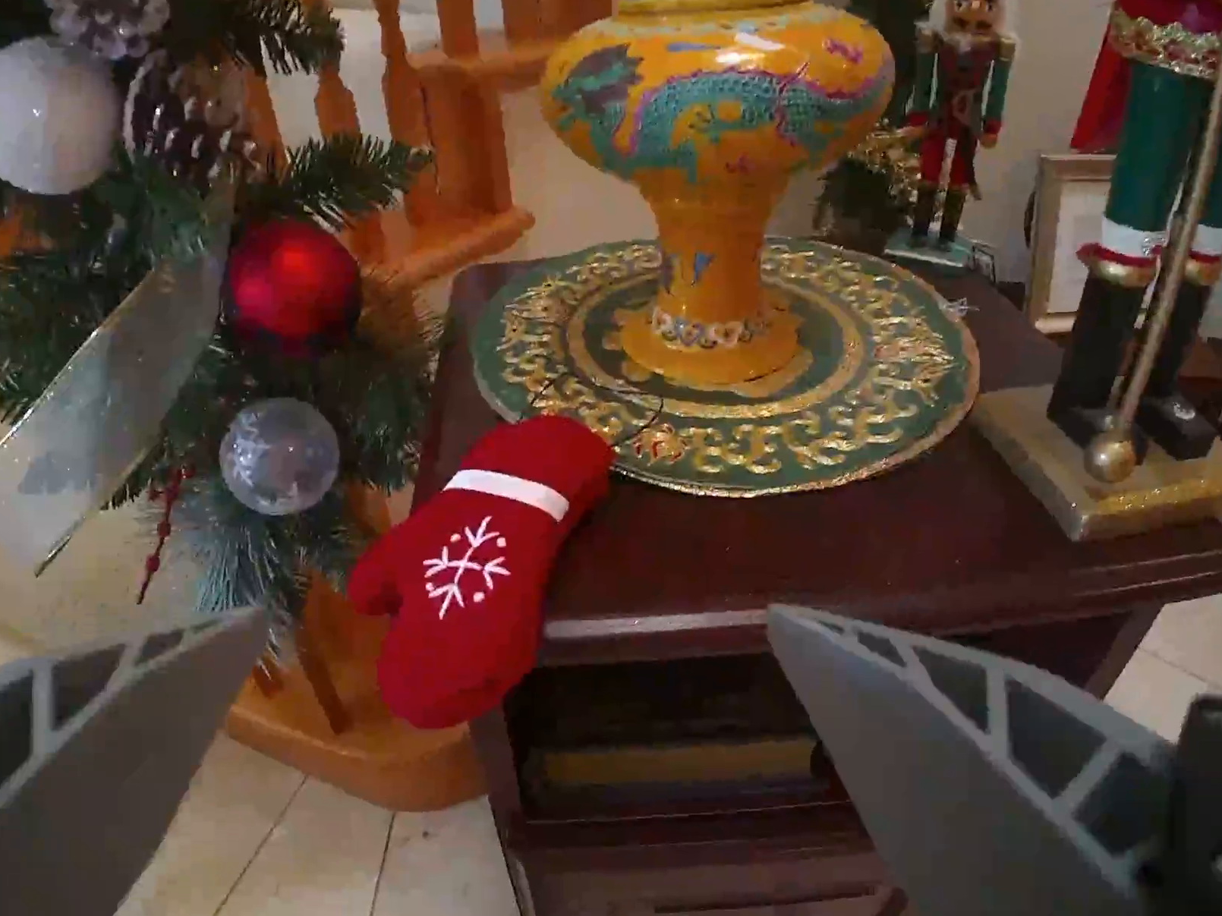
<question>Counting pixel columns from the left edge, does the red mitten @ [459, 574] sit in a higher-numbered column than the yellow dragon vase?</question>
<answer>no</answer>
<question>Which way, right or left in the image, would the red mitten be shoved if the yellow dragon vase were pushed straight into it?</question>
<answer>left</answer>
